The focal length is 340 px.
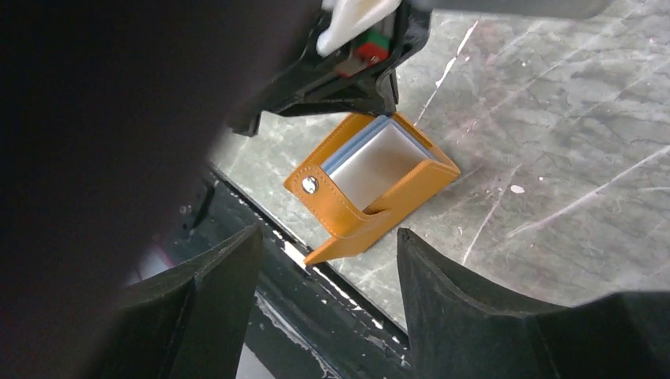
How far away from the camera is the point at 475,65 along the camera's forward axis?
23.7 centimetres

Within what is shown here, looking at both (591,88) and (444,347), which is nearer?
(444,347)

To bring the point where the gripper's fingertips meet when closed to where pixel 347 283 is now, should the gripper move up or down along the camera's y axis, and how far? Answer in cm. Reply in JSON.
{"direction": "down", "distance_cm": 6.3}

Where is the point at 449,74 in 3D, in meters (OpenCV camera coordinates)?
(0.078, -0.081, 0.245)

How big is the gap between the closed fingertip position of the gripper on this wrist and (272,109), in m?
0.066

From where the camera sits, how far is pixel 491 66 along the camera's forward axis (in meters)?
0.232

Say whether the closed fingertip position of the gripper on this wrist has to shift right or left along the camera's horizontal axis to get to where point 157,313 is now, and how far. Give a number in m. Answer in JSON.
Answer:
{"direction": "left", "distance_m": 0.029}

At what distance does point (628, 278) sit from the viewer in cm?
20.0

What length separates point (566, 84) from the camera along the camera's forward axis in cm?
21.2

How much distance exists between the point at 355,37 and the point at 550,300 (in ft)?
0.702

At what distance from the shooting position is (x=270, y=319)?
0.321 meters

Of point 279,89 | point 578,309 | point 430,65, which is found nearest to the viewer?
point 578,309

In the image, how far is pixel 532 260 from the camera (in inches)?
8.80

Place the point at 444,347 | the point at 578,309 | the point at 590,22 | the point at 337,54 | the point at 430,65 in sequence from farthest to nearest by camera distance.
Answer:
1. the point at 430,65
2. the point at 590,22
3. the point at 337,54
4. the point at 444,347
5. the point at 578,309

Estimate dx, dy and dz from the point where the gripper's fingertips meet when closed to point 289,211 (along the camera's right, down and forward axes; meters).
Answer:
(-0.042, 0.003, 0.166)

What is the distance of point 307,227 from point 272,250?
4.6cm

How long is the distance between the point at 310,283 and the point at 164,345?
9.60 inches

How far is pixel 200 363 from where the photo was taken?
8.4 centimetres

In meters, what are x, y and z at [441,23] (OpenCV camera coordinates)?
(0.073, -0.120, 0.248)

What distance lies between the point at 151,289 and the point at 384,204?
0.492 ft

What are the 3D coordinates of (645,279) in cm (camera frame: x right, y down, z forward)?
(17.7, 5.3, 19.6)

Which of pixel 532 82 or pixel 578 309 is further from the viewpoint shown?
pixel 532 82

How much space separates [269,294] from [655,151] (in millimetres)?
307

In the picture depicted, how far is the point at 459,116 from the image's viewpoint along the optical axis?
24.3cm

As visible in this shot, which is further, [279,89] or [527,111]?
[527,111]

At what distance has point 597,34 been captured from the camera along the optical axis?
204mm

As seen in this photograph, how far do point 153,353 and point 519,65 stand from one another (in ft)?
0.814
